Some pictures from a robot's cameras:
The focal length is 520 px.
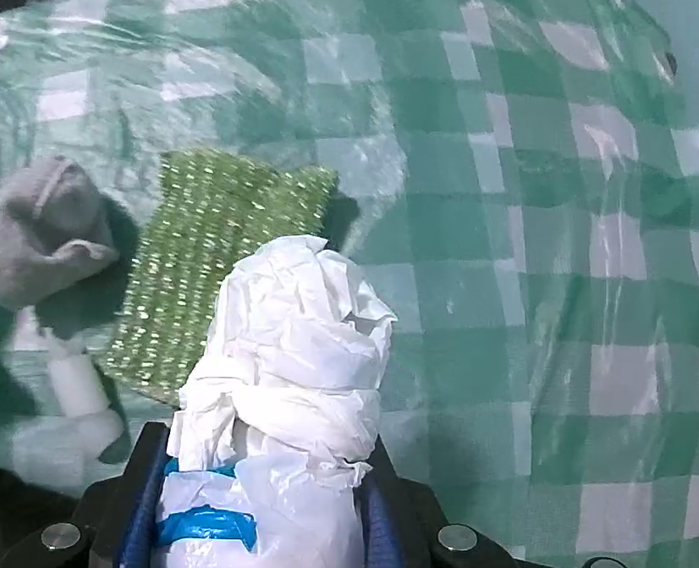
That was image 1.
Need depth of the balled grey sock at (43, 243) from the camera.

17.2 centimetres

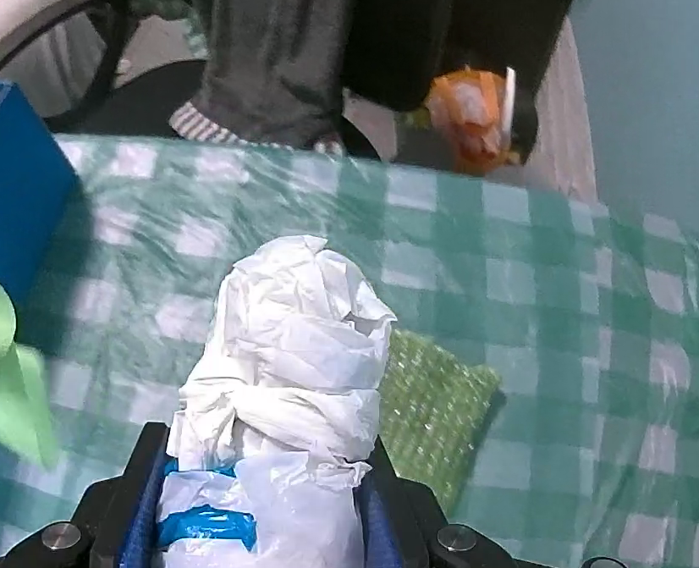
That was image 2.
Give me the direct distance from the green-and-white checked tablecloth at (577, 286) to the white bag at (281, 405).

28.7 centimetres

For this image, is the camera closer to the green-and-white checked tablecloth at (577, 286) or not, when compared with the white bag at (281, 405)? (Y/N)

N

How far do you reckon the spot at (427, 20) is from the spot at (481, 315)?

28.8 centimetres

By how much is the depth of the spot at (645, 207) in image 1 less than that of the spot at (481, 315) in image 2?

10.5 centimetres

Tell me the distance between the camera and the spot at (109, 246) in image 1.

20.0 centimetres

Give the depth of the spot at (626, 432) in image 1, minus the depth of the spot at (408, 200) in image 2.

-16.3 centimetres

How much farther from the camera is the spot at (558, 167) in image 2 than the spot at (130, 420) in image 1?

72.1 centimetres

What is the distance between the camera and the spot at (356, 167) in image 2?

37.1 centimetres

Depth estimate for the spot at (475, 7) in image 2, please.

93.6 centimetres

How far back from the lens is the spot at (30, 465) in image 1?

18.3 centimetres

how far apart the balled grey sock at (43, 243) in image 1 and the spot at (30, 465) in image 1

9.7 centimetres

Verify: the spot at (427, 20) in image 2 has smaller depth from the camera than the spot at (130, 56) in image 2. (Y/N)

Y

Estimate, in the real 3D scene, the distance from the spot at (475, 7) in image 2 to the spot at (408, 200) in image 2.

79.7 centimetres

